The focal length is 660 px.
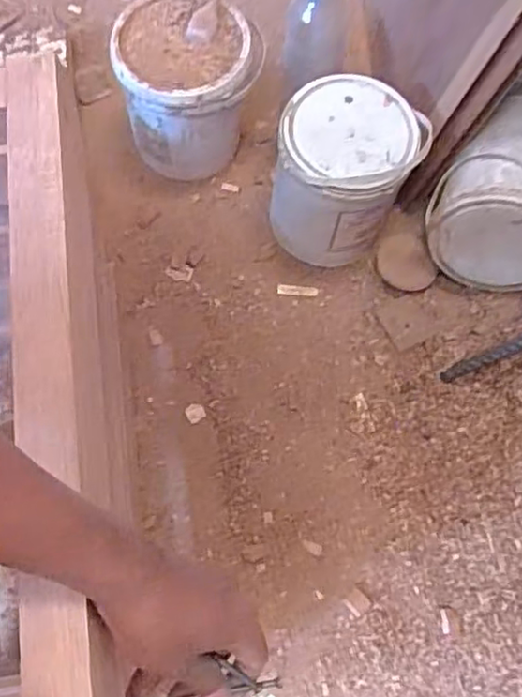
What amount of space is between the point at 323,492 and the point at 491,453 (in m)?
0.244

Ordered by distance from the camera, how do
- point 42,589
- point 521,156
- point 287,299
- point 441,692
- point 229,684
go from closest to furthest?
point 42,589, point 229,684, point 441,692, point 521,156, point 287,299

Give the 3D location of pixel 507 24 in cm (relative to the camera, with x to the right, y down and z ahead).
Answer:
(29.3, -38.3, 82.3)

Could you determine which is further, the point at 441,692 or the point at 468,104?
the point at 468,104

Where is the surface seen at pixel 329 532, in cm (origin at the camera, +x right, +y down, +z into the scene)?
(9.3, 25.0, 88.2)

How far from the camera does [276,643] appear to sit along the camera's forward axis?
0.824m

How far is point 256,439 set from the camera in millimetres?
923

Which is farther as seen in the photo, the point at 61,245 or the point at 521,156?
the point at 521,156

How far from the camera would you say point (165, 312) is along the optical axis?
3.260ft

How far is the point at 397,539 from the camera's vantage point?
88.1cm

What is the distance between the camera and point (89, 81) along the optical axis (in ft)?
3.836

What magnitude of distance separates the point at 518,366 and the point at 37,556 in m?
0.808

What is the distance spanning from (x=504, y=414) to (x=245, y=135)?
621 mm

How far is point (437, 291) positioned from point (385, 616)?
0.486 metres

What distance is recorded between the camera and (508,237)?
921mm

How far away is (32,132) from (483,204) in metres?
0.611

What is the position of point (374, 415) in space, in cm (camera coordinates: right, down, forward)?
(16.3, 9.7, 95.1)

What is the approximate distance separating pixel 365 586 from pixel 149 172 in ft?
2.348

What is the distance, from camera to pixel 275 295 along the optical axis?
1.023 m

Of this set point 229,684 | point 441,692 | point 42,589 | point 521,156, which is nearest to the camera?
point 42,589

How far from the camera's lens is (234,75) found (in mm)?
916

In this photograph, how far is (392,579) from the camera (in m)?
0.862

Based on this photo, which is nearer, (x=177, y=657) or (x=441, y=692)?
(x=177, y=657)
